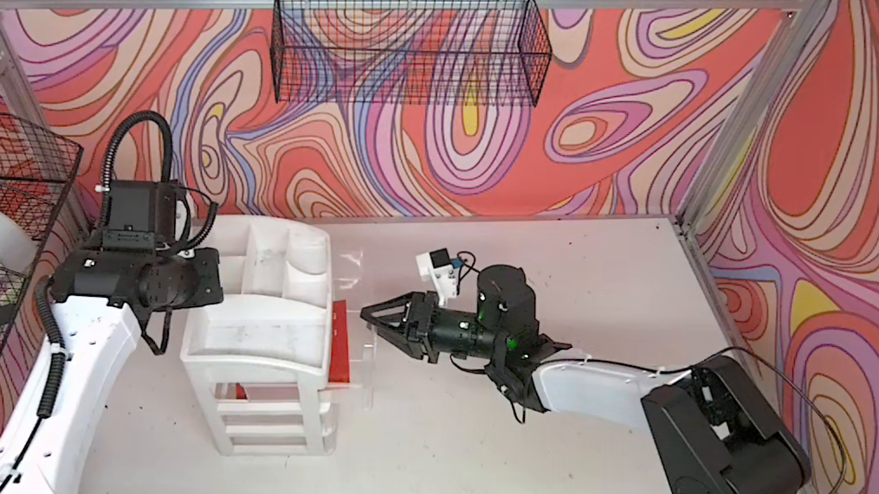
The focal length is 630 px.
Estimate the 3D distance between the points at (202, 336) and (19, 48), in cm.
56.5
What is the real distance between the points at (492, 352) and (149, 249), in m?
0.406
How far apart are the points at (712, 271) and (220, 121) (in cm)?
95.3
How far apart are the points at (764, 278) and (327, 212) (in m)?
0.771
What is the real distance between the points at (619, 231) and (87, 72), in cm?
99.4
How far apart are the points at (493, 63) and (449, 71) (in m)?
0.070
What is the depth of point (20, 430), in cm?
45.2
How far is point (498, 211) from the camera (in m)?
1.252
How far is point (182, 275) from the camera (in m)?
0.674
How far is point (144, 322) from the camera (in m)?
0.564
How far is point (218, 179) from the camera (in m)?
1.195
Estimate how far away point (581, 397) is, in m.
0.650
